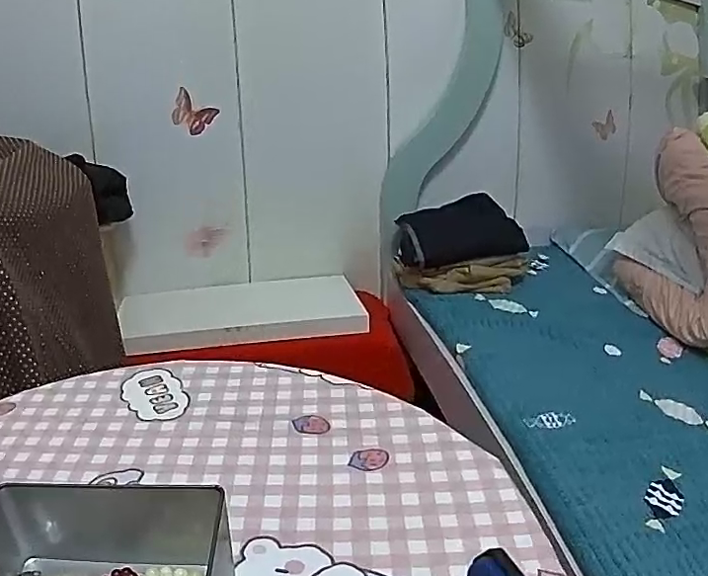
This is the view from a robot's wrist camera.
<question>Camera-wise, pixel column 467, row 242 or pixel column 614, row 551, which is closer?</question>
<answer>pixel column 614, row 551</answer>
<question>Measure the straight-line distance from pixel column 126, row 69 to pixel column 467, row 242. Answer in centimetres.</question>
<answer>97 cm</answer>
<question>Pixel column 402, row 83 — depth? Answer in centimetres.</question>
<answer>161 cm</answer>
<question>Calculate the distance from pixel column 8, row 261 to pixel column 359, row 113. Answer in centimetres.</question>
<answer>104 cm</answer>
